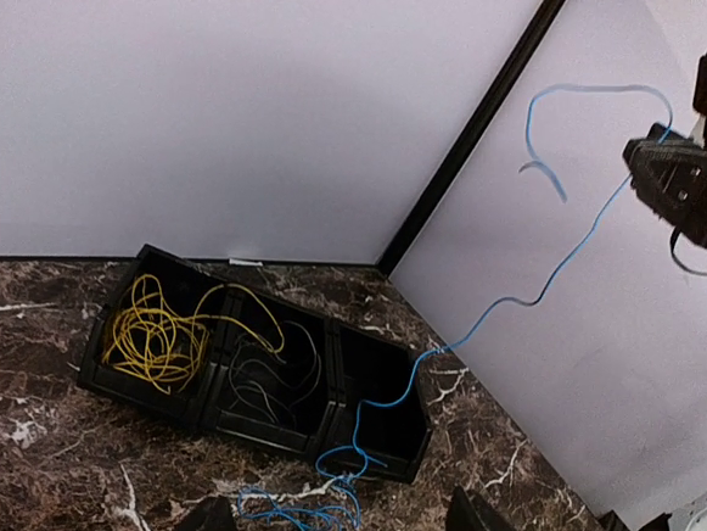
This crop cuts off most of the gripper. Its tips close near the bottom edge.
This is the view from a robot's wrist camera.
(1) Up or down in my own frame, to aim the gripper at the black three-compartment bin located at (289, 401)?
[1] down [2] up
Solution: [1]
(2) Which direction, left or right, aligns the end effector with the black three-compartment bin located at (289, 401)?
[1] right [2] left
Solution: [2]
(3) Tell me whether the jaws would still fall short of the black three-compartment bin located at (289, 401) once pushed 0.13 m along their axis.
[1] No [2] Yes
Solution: [2]
